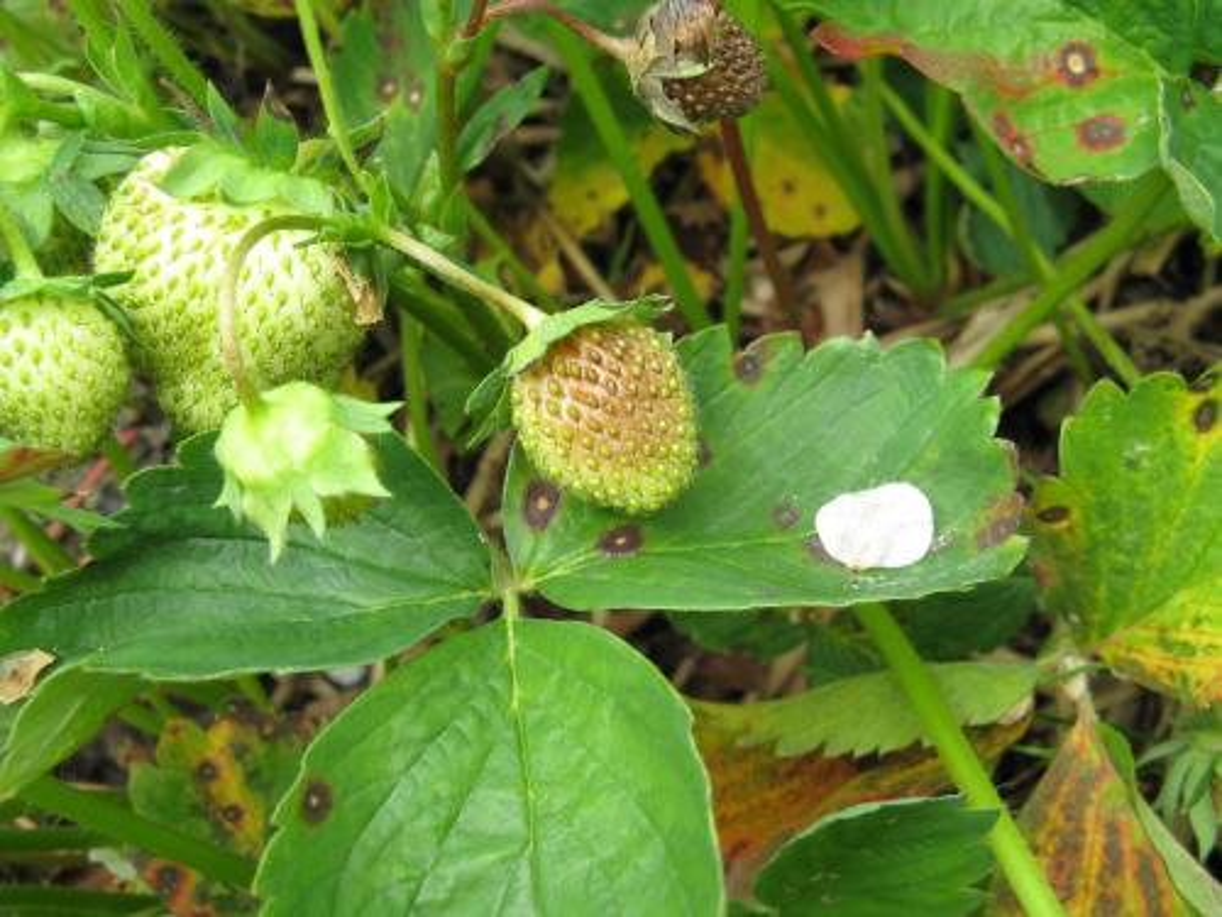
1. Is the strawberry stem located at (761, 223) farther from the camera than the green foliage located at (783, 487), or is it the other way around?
strawberry stem
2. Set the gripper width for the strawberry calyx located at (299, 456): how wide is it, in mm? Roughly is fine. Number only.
22
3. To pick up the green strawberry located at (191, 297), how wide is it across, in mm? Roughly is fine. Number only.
33
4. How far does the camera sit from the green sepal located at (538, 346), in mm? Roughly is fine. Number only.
280
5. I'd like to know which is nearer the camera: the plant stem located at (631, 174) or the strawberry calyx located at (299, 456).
strawberry calyx
